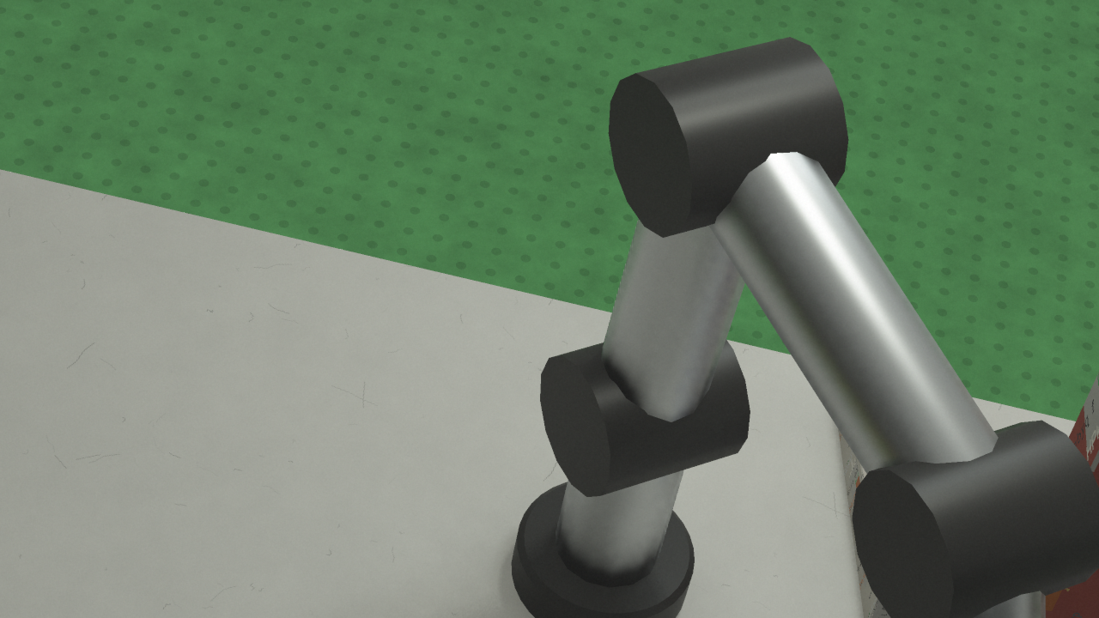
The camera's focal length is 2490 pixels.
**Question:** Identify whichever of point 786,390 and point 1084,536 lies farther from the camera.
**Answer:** It's point 786,390.

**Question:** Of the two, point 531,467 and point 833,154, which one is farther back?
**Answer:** Point 531,467 is further away.

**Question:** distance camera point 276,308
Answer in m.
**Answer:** 1.71 m, roughly.

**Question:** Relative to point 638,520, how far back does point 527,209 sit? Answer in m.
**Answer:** 1.45 m behind.

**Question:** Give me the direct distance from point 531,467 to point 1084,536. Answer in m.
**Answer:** About 0.50 m apart.

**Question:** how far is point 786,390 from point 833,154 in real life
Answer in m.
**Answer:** Roughly 0.47 m in a straight line.

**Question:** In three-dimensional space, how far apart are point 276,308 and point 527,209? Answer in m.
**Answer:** approx 1.26 m

